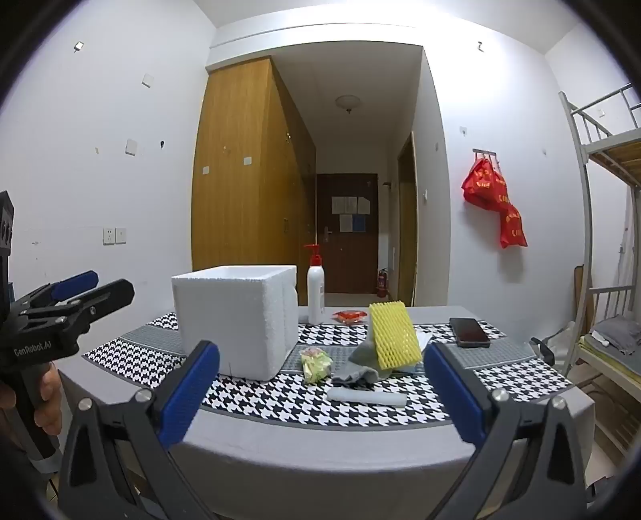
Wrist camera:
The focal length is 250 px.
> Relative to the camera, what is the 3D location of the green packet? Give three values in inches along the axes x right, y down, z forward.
(-0.2, 5.5, 14.0)
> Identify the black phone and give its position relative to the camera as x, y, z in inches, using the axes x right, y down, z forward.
(13.0, 5.4, 18.4)
